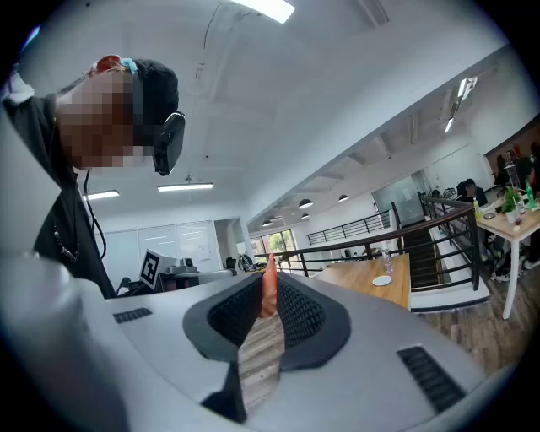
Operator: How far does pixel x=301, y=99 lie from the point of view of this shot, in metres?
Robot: 1.61 metres
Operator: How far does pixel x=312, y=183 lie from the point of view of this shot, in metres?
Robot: 5.24 metres
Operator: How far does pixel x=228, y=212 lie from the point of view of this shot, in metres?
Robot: 3.44 metres
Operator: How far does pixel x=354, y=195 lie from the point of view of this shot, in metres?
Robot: 5.64 metres
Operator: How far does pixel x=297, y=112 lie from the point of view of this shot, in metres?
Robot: 1.73 metres
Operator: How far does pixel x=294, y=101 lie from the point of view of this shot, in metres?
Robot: 1.73 metres
